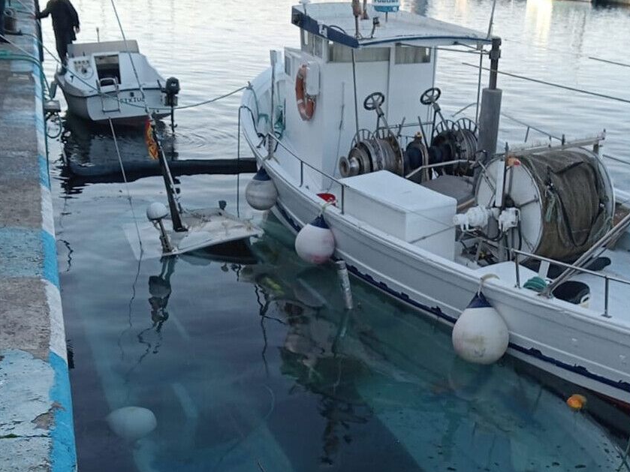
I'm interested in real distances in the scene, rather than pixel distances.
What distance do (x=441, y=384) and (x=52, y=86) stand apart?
1145 centimetres

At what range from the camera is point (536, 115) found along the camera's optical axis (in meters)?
22.3

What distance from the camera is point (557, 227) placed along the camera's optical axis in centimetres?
844

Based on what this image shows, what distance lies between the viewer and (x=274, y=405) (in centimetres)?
763

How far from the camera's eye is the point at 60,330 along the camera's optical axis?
5.33 m

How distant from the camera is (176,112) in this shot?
66.2 feet

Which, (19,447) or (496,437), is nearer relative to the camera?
(19,447)

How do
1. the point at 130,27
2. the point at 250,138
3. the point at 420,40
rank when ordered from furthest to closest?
the point at 130,27, the point at 250,138, the point at 420,40

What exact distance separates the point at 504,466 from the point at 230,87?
62.5 ft

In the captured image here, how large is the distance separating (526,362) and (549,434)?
1.10 meters

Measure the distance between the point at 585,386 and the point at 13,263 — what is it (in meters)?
5.56

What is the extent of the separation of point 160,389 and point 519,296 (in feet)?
12.5

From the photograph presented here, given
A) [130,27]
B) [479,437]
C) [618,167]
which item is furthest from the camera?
[130,27]

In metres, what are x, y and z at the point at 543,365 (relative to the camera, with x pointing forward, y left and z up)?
(8.05, -2.44, -1.39)

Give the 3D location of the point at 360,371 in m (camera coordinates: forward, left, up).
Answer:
(8.43, -0.50, -1.49)

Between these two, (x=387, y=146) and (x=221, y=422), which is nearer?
(x=221, y=422)

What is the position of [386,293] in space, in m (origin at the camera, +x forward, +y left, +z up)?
(9.84, -0.92, -0.75)

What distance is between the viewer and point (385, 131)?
10.7 m

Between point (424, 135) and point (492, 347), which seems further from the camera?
point (424, 135)

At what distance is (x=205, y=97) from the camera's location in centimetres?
2228

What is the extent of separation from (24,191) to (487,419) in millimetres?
5115

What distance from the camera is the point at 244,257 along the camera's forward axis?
37.2 ft

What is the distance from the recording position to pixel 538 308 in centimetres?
775
